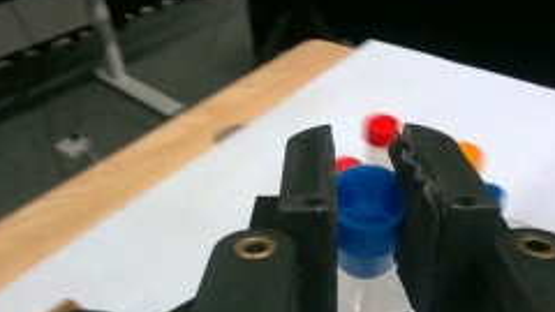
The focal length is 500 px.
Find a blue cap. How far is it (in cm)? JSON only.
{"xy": [368, 190], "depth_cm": 9.1}
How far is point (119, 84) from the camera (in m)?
1.805
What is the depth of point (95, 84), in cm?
188.6
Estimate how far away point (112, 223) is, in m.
0.412
